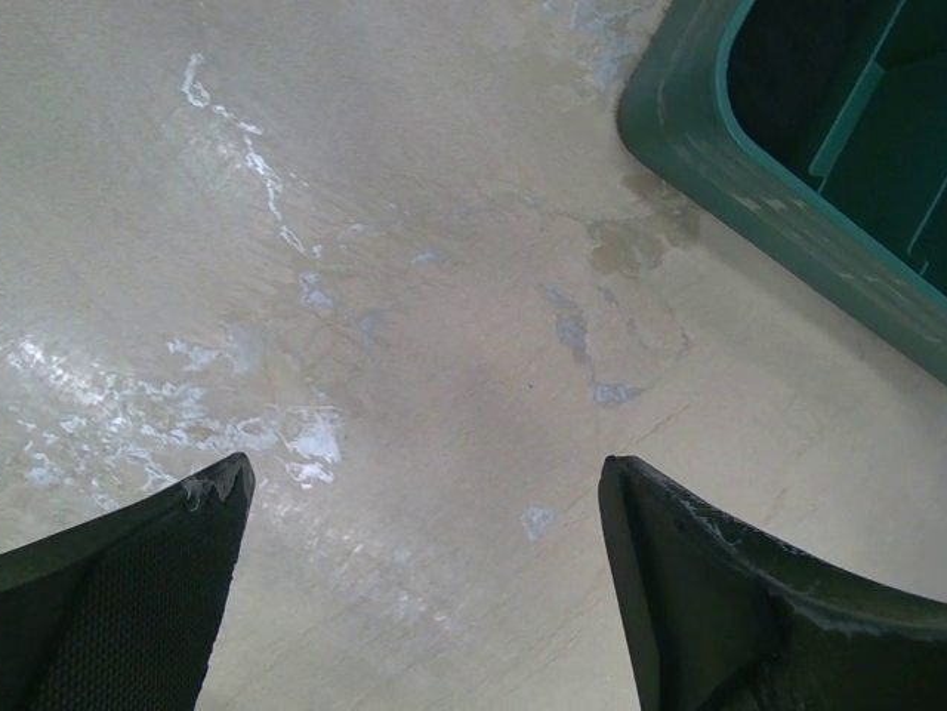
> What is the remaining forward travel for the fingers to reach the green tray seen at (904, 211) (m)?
0.139 m
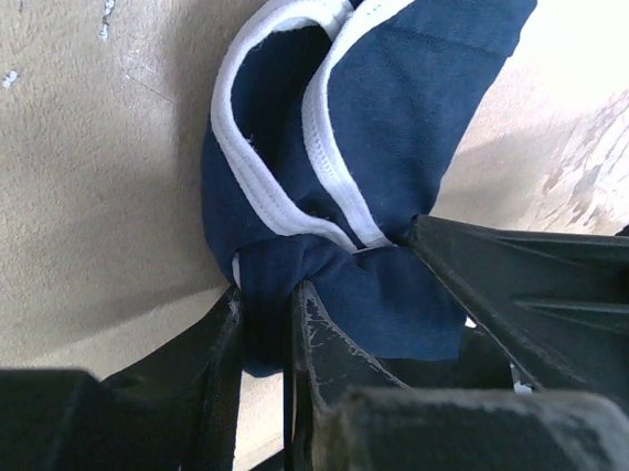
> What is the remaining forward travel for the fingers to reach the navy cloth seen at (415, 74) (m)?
0.040 m
